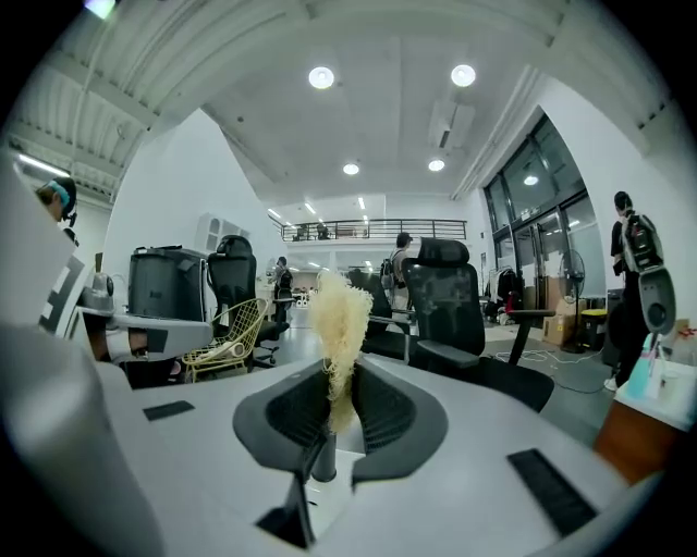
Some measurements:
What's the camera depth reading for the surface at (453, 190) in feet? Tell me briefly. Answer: Depth: 16.1 ft.
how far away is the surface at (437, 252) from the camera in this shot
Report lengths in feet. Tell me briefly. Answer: Approximately 2.9 ft.
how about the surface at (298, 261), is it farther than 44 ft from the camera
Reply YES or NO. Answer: NO
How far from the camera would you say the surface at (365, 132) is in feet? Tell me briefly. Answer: 12.1 ft from the camera.
